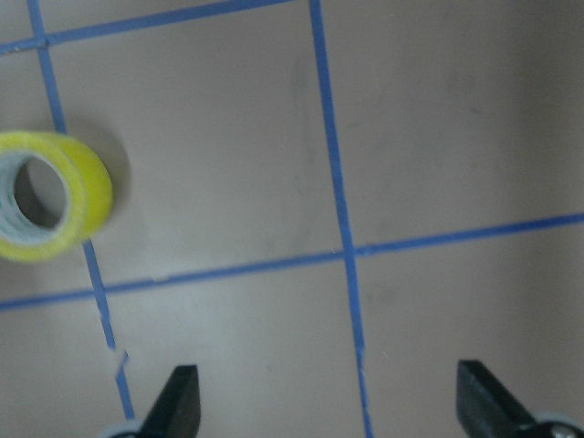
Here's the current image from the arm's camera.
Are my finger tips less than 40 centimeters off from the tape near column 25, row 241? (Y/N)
Y
